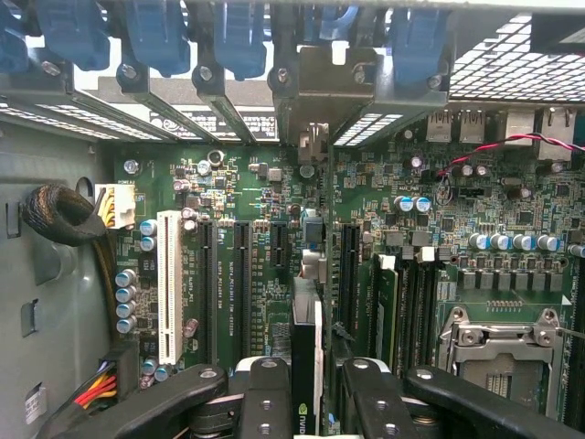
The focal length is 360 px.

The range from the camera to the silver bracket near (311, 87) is 96 mm.
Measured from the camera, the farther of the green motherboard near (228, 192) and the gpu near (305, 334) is the green motherboard.
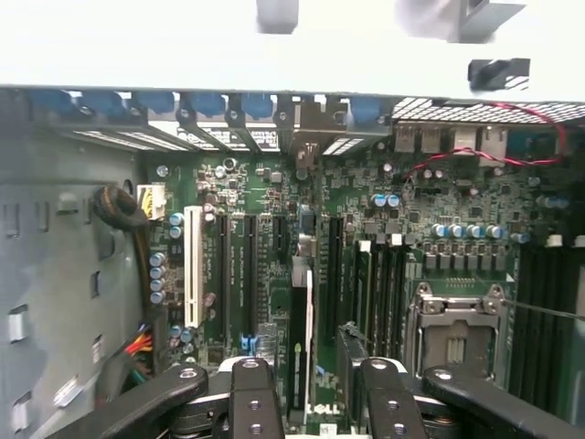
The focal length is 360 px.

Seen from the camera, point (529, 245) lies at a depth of 264 mm.
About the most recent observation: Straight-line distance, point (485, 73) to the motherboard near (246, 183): 179 mm.
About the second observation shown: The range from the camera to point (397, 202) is 254 mm.
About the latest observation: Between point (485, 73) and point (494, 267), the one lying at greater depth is point (494, 267).
